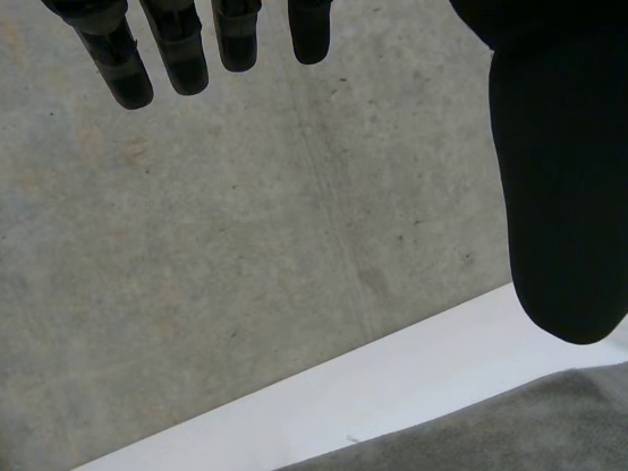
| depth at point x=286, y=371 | 723 mm |
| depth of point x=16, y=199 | 604 mm |
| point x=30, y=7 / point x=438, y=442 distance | 721 mm |
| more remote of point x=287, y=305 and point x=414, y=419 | Point x=287, y=305 |
